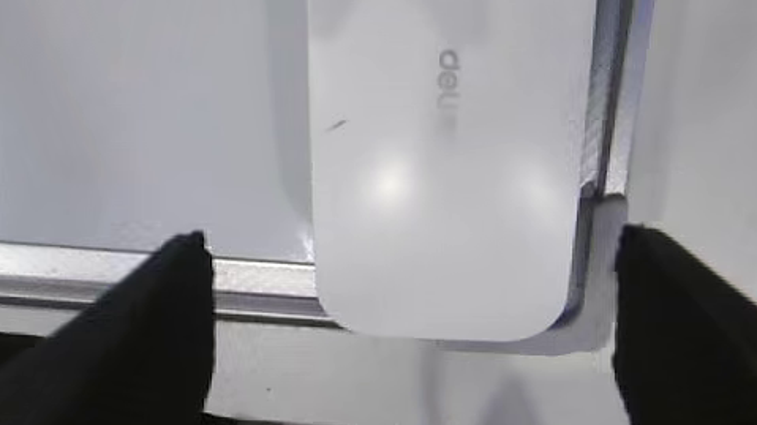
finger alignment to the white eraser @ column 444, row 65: right: 0.8 cm and up: 1.5 cm
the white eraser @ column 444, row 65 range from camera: 16.5 cm
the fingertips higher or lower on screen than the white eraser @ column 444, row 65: lower
